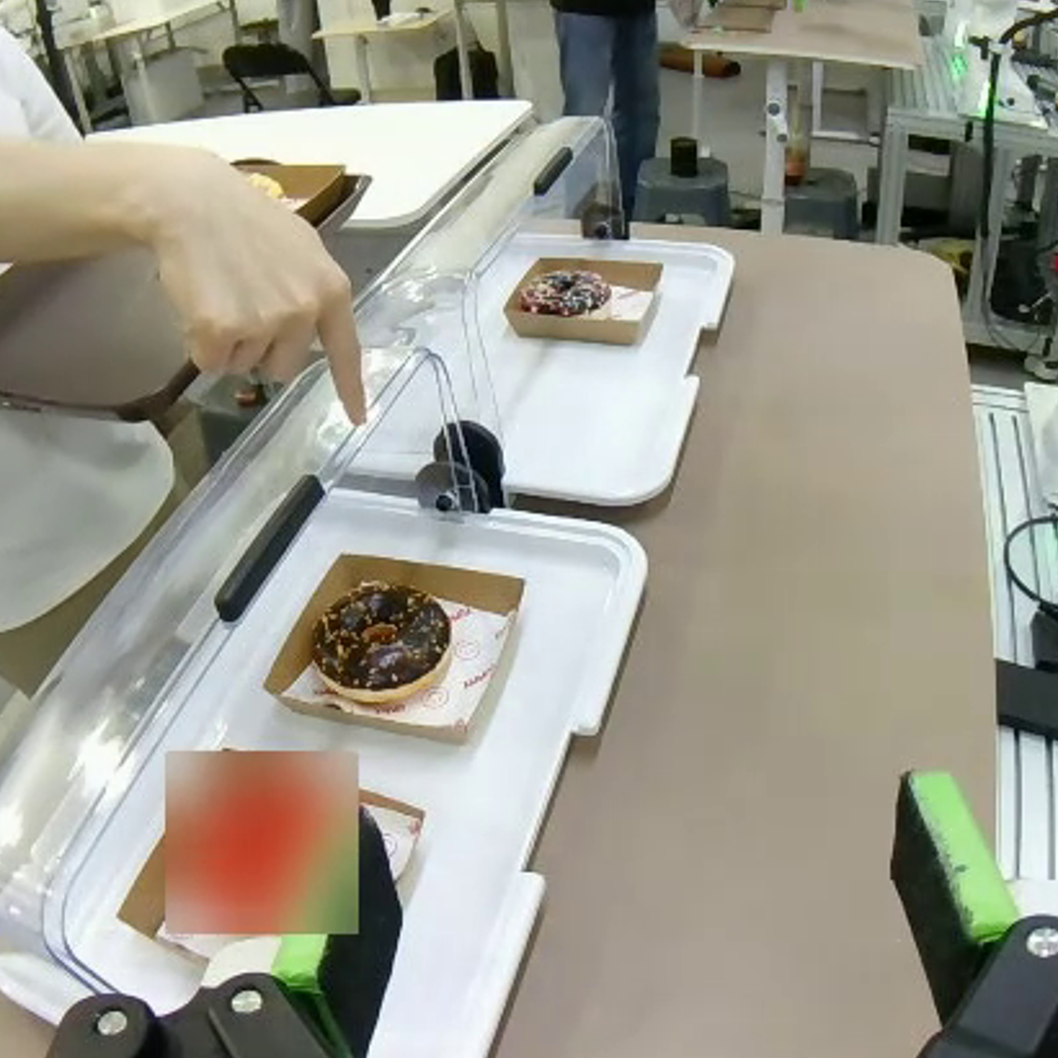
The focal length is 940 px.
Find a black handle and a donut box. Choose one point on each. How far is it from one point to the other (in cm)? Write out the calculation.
Black handle: pixel (254, 568), depth ≈ 44.3 cm
Donut box: pixel (483, 599), depth ≈ 64.6 cm
Difference in the image plane ≈ 10.4 cm
Depth difference = 64.6 − 44.3 = 20.3 cm
Total distance = √(difference in the image plane² + depth difference²) = √(10.4² + 20.3²) = 22.8 cm
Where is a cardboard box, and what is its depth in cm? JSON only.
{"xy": [607, 323], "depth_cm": 90.3}
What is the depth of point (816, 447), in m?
0.822
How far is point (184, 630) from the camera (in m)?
0.480
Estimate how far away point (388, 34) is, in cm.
380.5
